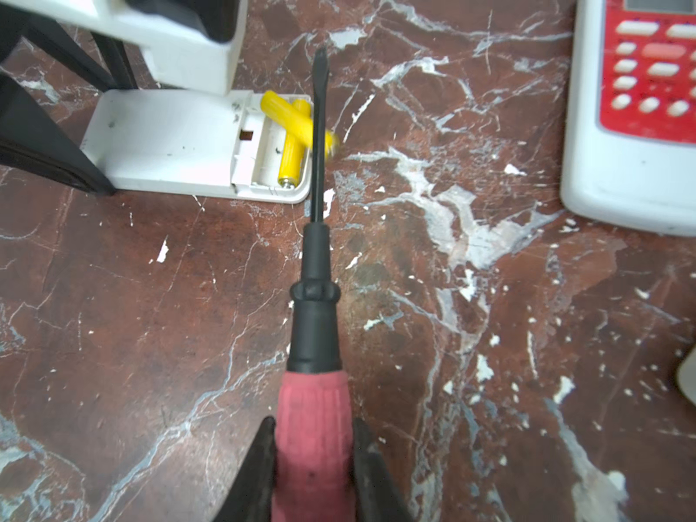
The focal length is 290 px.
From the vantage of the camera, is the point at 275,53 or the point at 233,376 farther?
the point at 275,53

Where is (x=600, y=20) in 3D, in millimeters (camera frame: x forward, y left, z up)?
(155, -115, 104)

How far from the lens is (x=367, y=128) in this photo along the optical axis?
0.524 ft

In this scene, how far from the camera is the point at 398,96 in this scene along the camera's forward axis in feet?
0.54

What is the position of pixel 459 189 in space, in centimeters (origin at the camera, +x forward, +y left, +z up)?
(14.9, -5.1, 3.2)

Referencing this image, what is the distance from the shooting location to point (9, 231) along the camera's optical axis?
145 millimetres

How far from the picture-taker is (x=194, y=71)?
88 mm

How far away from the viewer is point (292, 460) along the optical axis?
7.3 cm

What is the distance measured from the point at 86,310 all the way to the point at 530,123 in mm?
238

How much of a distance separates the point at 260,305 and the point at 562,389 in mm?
125

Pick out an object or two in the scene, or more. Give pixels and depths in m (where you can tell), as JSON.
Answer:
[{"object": "white remote control", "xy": [173, 145], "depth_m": 0.138}, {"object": "screwdriver", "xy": [316, 271]}]

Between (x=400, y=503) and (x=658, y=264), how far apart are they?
0.14 metres

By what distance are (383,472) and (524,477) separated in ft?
0.24

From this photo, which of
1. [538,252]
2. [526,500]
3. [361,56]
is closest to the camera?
[526,500]

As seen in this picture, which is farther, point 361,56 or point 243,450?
point 361,56

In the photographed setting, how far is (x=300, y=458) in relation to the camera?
0.07 m

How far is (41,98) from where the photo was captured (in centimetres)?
17.4

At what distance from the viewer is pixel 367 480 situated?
0.223ft
